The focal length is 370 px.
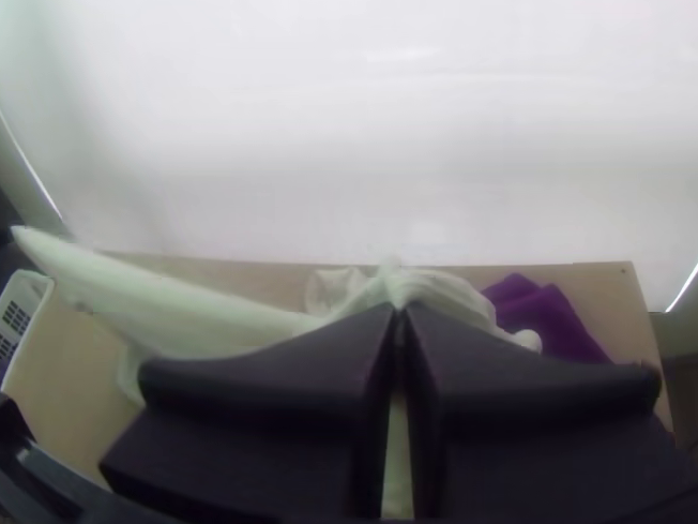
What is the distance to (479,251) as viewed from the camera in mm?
637

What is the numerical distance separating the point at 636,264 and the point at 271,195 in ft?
2.420

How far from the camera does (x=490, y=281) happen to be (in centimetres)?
48.1

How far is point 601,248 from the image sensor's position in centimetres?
56.8

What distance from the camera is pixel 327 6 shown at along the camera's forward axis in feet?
1.231

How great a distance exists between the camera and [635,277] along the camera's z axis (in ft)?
1.357

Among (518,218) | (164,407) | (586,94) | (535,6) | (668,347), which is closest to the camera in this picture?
(164,407)

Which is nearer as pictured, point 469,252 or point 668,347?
point 469,252

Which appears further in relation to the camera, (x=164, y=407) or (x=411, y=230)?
(x=411, y=230)

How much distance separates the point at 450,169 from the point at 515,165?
9.9cm

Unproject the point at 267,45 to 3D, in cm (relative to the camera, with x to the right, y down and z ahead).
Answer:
(-12.2, -28.7, 43.1)

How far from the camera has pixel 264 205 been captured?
0.673 metres

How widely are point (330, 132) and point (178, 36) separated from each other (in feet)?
0.955

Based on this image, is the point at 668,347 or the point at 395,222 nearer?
the point at 395,222

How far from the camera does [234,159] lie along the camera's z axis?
1.979ft

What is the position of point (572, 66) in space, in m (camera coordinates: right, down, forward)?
(0.277, -0.242, 0.352)

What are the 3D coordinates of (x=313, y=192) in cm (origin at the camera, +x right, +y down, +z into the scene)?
(-6.2, -11.7, 61.9)

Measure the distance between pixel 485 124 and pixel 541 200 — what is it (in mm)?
167

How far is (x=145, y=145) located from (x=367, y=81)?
1.558ft

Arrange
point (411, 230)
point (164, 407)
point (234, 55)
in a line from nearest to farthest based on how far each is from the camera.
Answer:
point (164, 407) < point (234, 55) < point (411, 230)

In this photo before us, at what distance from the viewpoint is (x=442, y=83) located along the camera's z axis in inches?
16.59

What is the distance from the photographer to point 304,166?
0.580 m

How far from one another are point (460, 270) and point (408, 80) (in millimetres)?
273
